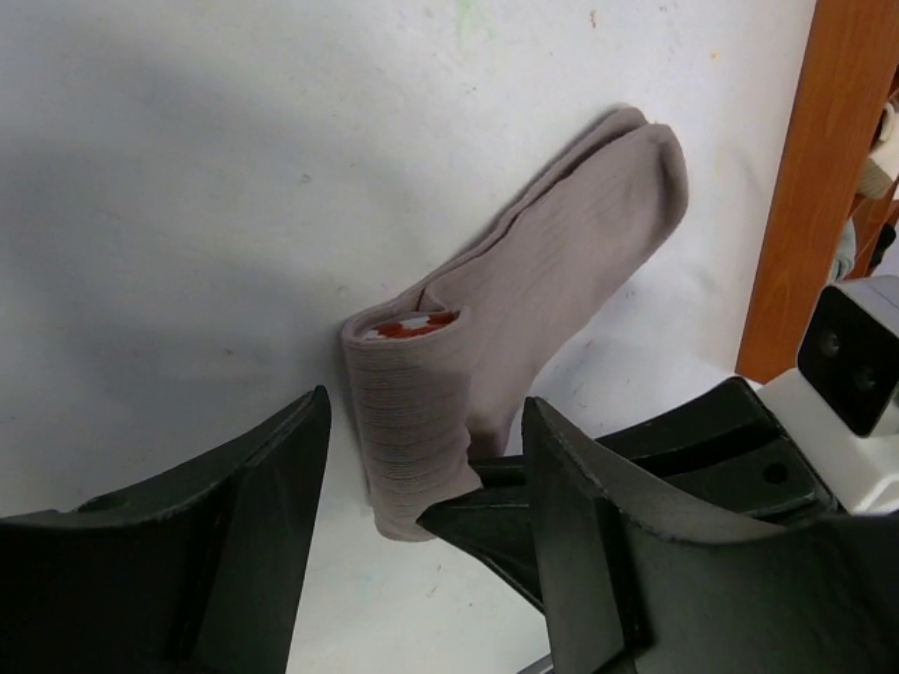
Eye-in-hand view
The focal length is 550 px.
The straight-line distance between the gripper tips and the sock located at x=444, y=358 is 1.9 cm.
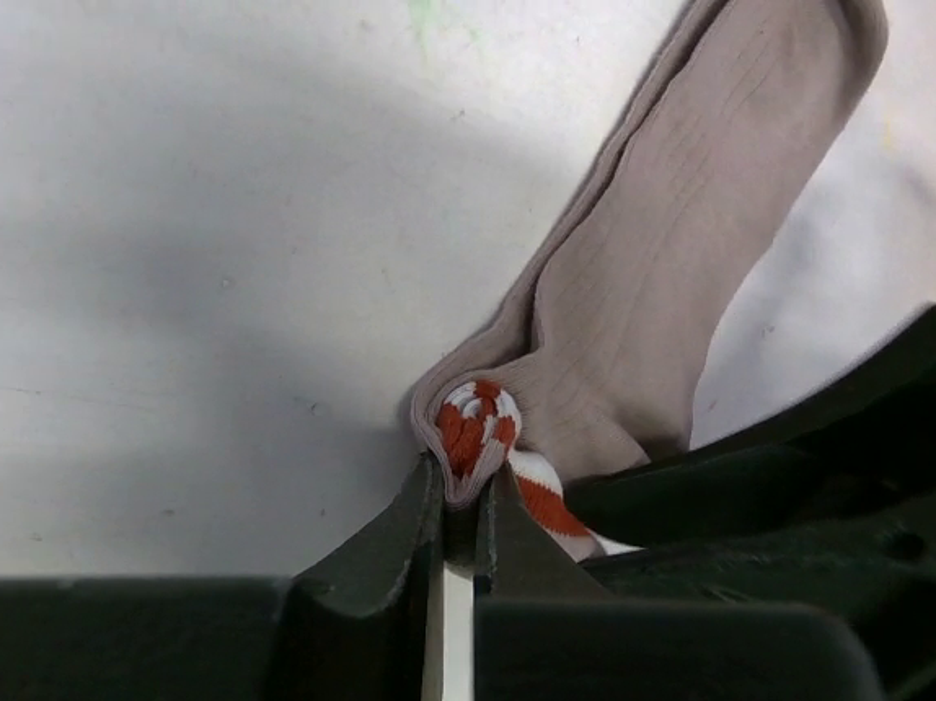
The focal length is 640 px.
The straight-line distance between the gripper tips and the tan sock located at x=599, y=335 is 6.2 cm.
